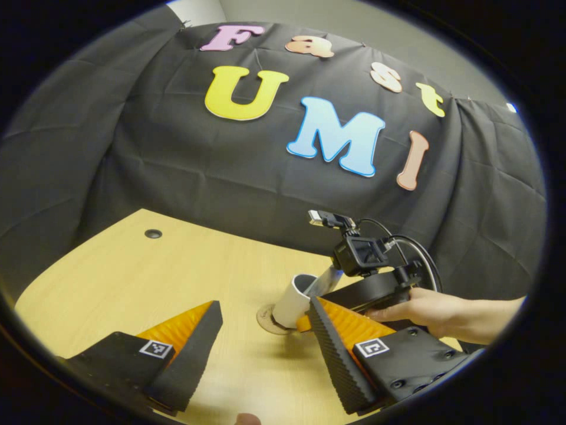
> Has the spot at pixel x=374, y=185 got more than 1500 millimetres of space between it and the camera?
No.
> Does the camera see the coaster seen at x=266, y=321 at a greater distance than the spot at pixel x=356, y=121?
No.
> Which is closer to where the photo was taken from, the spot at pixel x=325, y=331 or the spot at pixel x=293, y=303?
The spot at pixel x=325, y=331.
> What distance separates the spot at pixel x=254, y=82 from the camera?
684 millimetres.
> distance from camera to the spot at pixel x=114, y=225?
453 millimetres.
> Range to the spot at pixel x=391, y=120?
777 millimetres.
